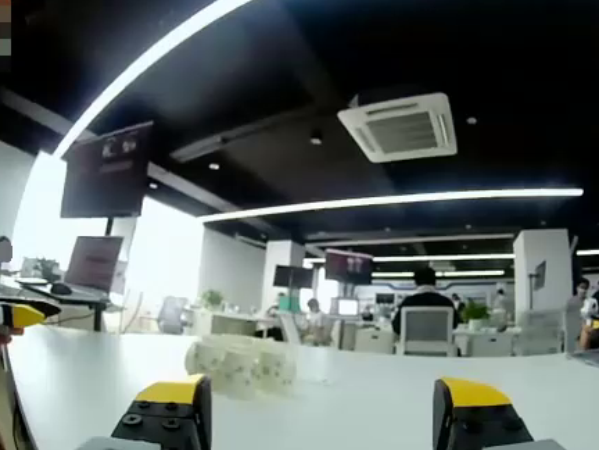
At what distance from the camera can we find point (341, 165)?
159.17 inches

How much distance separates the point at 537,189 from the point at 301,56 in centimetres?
355.8

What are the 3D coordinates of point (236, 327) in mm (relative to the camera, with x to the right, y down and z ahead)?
(-998, 1566, 4307)

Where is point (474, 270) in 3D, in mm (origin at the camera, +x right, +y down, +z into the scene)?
(3797, 929, 5519)

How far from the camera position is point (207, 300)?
4.584 m

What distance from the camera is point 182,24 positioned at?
1.559 metres

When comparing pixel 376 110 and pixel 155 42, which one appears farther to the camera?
pixel 376 110

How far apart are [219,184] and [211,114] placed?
1.947m

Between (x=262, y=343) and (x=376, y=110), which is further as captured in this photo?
(x=376, y=110)

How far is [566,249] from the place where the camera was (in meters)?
4.333

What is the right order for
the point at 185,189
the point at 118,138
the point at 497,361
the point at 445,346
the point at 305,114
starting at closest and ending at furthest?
the point at 497,361 → the point at 118,138 → the point at 445,346 → the point at 305,114 → the point at 185,189

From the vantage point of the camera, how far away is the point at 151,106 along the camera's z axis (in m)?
3.139

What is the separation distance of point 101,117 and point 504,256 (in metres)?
7.883

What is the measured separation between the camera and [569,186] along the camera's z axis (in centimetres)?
295.3

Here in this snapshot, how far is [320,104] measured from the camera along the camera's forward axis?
9.606ft

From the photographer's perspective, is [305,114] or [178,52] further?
[305,114]

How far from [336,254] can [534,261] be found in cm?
452.6

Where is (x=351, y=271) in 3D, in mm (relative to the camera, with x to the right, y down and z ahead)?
(648, 577, 3598)

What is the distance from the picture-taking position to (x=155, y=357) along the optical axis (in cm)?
64.0

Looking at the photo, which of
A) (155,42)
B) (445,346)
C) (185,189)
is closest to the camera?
(155,42)

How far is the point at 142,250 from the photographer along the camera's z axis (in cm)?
488.7

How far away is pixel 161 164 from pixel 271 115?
2328 millimetres

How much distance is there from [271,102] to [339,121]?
78.0 centimetres
